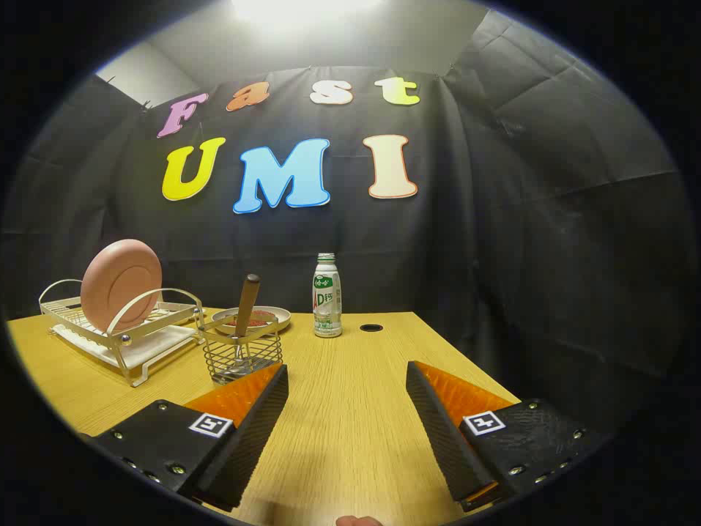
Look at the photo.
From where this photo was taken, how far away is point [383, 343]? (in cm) It's 43.5 cm away.
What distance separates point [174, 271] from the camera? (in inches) The depth is 28.4 in.
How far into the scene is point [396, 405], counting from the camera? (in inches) 8.5 in from the camera.
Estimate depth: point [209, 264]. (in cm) It's about 73.3 cm away.
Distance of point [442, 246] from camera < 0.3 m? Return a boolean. false
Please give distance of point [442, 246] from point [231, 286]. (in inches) roughly 28.3 in
